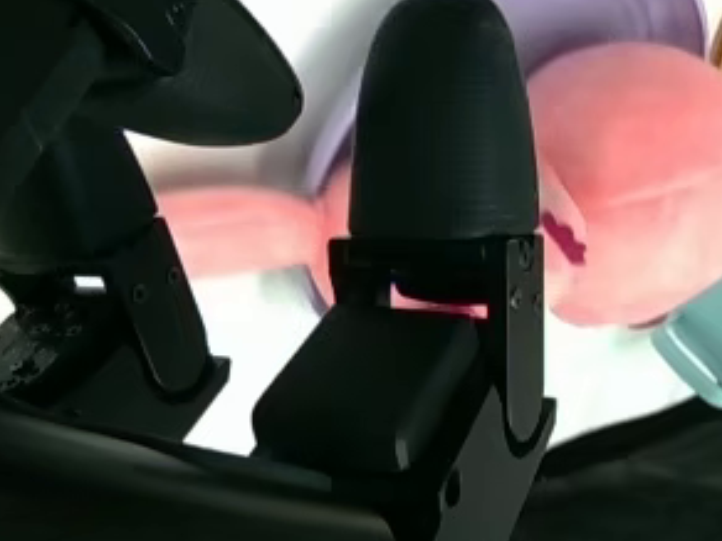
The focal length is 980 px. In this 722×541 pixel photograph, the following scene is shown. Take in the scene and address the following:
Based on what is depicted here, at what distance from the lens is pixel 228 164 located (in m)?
0.342

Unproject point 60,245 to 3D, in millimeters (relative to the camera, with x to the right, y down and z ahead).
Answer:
(-38, -3, 126)

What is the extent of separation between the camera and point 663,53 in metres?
0.347

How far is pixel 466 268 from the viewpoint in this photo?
0.429 ft

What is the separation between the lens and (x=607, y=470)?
1.019m

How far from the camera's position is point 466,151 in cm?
13.2

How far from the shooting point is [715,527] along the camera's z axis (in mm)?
984

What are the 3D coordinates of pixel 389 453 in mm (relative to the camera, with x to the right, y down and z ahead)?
(3, 20, 107)

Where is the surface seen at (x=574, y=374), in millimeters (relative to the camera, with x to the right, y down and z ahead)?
(132, 64, 593)

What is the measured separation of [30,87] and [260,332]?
326 mm

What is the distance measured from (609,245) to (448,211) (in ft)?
0.660

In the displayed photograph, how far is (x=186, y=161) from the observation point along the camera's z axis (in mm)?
332

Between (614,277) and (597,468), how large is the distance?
0.743 meters

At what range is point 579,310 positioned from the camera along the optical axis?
0.337 meters

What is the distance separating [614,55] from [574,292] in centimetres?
8.9

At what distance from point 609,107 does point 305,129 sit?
0.350 feet

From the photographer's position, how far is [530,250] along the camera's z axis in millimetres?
136

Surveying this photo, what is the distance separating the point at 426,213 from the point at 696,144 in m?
0.219
